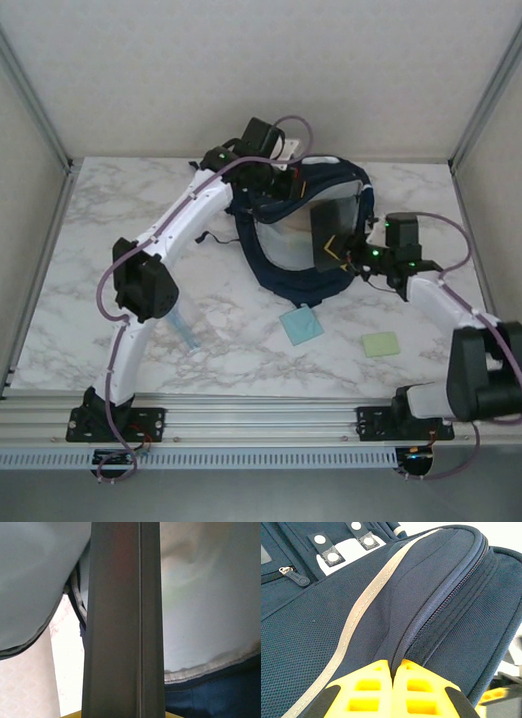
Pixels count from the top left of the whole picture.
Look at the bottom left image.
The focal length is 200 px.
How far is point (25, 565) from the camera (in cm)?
16.0
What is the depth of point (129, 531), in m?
0.07
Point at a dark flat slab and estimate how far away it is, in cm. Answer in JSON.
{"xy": [120, 620], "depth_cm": 6.7}
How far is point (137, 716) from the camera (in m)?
0.06
